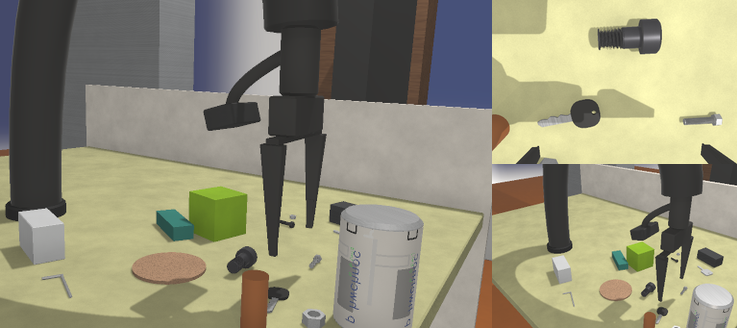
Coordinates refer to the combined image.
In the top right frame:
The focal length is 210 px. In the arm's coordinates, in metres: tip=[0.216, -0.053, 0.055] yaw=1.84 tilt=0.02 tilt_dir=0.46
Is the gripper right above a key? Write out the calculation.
Key: at (577, 115)
Going straight down, the gripper lands at: (614, 117)
Offset right in the image ≈ -0.033 m
Offset up in the image ≈ 0.003 m
Image right, in the arm's axes = (cos(yaw), sin(yaw)) = (cos(1.84), sin(1.84)) = (-0.266, 0.964)
Image up, in the arm's axes = (-sin(yaw), cos(yaw)) = (-0.964, -0.266)
Move = offset right * image right + offset up * image up = -0.033 * (-0.266, 0.964) + 0.003 * (-0.964, -0.266) = (0.006, -0.033) m
Goal = tip + move = (0.216, -0.053) + (0.006, -0.033) = (0.222, -0.086) m
Length of the move = sqrt(0.006^2 + (-0.033)^2) = 0.034 m
Lined up (within 0.02 m)? 0.034 >= 0.02, so no
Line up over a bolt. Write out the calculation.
Bolt: at (634, 36)
Going straight down, the gripper lands at: (614, 117)
Offset right in the image ≈ 0.013 m
Offset up in the image ≈ 0.068 m
Image right, in the arm's axes = (cos(yaw), sin(yaw)) = (cos(1.84), sin(1.84)) = (-0.266, 0.964)
Image up, in the arm's axes = (-sin(yaw), cos(yaw)) = (-0.964, -0.266)
Move = offset right * image right + offset up * image up = 0.013 * (-0.266, 0.964) + 0.068 * (-0.964, -0.266) = (-0.069, -0.006) m
Goal = tip + move = (0.216, -0.053) + (-0.069, -0.006) = (0.147, -0.059) m
Length of the move = sqrt((-0.069)^2 + (-0.006)^2) = 0.069 m
Lined up already (within 0.02 m)? 0.069 >= 0.02, so no
